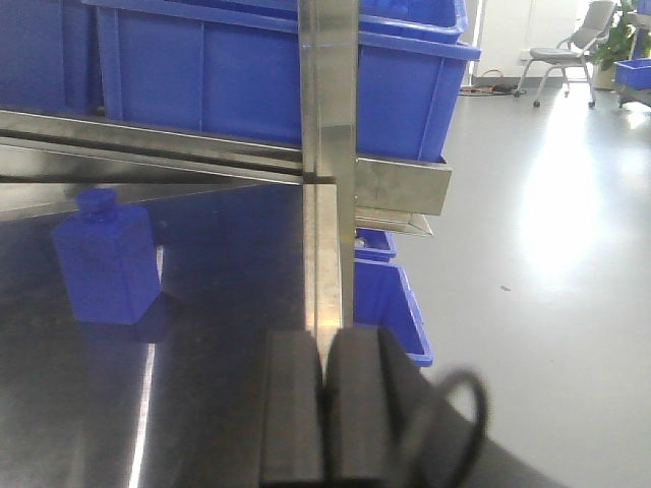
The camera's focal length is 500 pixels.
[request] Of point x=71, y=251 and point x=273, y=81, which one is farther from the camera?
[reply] point x=273, y=81
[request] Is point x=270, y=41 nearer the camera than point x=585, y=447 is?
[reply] yes
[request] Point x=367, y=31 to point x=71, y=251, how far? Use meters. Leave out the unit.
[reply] 0.42
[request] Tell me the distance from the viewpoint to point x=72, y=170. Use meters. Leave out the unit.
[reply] 0.61
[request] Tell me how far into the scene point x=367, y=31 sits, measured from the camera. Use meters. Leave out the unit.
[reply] 0.59
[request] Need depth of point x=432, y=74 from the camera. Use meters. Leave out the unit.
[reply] 0.62
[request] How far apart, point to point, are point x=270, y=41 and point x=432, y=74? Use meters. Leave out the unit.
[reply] 0.20
